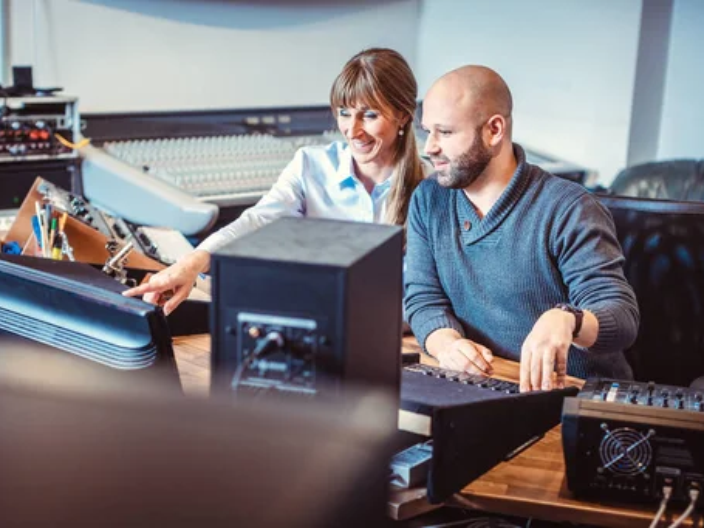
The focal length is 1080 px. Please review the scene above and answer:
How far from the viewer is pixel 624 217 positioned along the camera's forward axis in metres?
2.46

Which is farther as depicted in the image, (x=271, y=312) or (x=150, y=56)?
(x=150, y=56)

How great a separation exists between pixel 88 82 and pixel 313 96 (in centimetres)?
109

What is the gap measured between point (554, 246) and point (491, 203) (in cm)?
17

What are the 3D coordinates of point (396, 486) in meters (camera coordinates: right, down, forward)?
(0.06, 0.30, 1.47)

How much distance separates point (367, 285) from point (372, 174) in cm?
151

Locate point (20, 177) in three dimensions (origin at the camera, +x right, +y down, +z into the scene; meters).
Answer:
(-1.10, -0.29, 3.55)

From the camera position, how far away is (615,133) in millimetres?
4645

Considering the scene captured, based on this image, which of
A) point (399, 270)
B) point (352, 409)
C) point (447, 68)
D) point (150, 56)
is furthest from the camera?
point (447, 68)

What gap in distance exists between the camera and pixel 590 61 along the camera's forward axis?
4.64 m

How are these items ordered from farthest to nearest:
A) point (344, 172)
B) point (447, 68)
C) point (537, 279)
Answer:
point (447, 68), point (344, 172), point (537, 279)

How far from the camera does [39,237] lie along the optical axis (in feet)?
8.38

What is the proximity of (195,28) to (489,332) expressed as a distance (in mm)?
2480

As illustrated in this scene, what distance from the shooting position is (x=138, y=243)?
109 inches

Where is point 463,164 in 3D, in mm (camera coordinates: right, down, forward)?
(230, -204, 2247)

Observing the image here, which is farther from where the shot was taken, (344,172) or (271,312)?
(344,172)

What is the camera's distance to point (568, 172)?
4456 millimetres

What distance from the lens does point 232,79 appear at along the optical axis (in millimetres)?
4492

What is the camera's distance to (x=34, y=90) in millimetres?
3584

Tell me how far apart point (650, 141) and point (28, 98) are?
2.68 m

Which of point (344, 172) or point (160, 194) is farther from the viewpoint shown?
point (160, 194)

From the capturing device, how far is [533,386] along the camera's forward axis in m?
1.71

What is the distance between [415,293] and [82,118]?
2.12 meters
